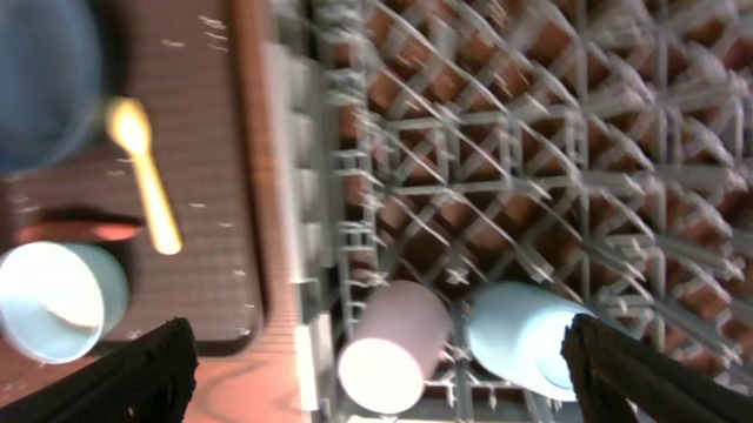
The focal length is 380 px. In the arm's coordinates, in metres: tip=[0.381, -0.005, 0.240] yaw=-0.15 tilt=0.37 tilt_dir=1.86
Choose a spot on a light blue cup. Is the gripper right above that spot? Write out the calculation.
Light blue cup: at (51, 270)
Going straight down, the gripper lands at: (418, 223)
Offset right in the picture: about -0.379 m
Offset up in the picture: about -0.058 m
Picture right, in the arm's axes = (cos(yaw), sin(yaw)) = (cos(-0.15), sin(-0.15)) = (0.989, -0.149)
Picture up, in the arm's axes = (-sin(yaw), cos(yaw)) = (0.149, 0.989)
Move = offset right * picture right + offset up * picture up = -0.379 * (0.989, -0.149) + (-0.058) * (0.149, 0.989) = (-0.383, -0.001) m
Target = tip + move = (0.381, -0.005) + (-0.383, -0.001) = (-0.002, -0.006) m
Distance to move = sqrt((-0.383)^2 + (-0.001)^2) = 0.383 m
Lined up (within 0.02 m)? 0.383 >= 0.02, so no
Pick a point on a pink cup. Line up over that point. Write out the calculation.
Pink cup: at (391, 353)
Going straight down, the gripper lands at: (418, 223)
Offset right in the picture: about -0.013 m
Offset up in the picture: about -0.075 m
Picture right, in the arm's axes = (cos(yaw), sin(yaw)) = (cos(-0.15), sin(-0.15)) = (0.989, -0.149)
Picture up, in the arm's axes = (-sin(yaw), cos(yaw)) = (0.149, 0.989)
Move = offset right * picture right + offset up * picture up = -0.013 * (0.989, -0.149) + (-0.075) * (0.149, 0.989) = (-0.024, -0.072) m
Target = tip + move = (0.381, -0.005) + (-0.024, -0.072) = (0.357, -0.077) m
Distance to move = sqrt((-0.024)^2 + (-0.072)^2) = 0.076 m
Lined up to begin with (within 0.02 m)? 0.076 >= 0.02, so no
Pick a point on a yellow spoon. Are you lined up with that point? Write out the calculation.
Yellow spoon: at (130, 129)
Going straight down, the gripper lands at: (418, 223)
Offset right in the picture: about -0.281 m
Offset up in the picture: about 0.085 m
Picture right, in the arm's axes = (cos(yaw), sin(yaw)) = (cos(-0.15), sin(-0.15)) = (0.989, -0.149)
Picture up, in the arm's axes = (-sin(yaw), cos(yaw)) = (0.149, 0.989)
Move = offset right * picture right + offset up * picture up = -0.281 * (0.989, -0.149) + 0.085 * (0.149, 0.989) = (-0.265, 0.126) m
Target = tip + move = (0.381, -0.005) + (-0.265, 0.126) = (0.116, 0.121) m
Distance to move = sqrt((-0.265)^2 + 0.126^2) = 0.293 m
Lined up (within 0.02 m)? 0.293 >= 0.02, so no
